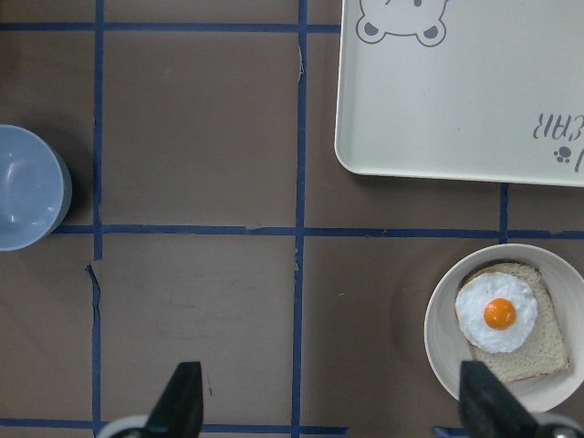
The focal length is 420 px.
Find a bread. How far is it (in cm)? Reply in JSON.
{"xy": [542, 355], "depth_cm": 48.2}
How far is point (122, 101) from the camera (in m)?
0.501
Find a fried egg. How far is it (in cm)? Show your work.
Position in the image: (495, 305)
Edge pixels: (456, 312), (537, 312)
Span in pixels = 537 − 456 = 81 px
Real span ≈ 9.0 cm
Depth = focal length × real span ÷ span in pixels = 420 × 9.0 ÷ 81 = 46.7 cm
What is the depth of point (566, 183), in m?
0.492
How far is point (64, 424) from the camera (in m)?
0.510
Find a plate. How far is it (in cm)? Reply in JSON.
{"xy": [542, 392], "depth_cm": 48.6}
